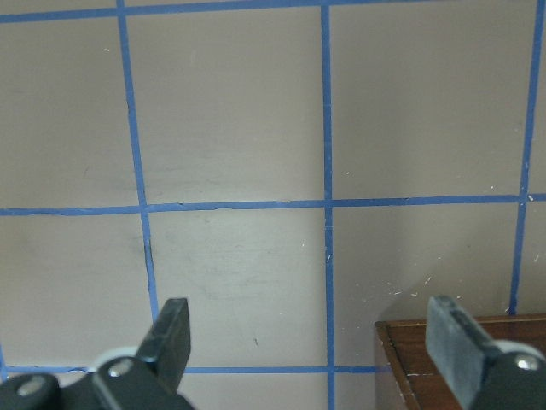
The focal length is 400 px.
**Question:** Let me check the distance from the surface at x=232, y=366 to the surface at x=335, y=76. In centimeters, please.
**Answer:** 40.6

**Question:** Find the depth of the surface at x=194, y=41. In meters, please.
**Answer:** 0.467

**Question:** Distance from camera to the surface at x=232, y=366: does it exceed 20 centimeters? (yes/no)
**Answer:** yes

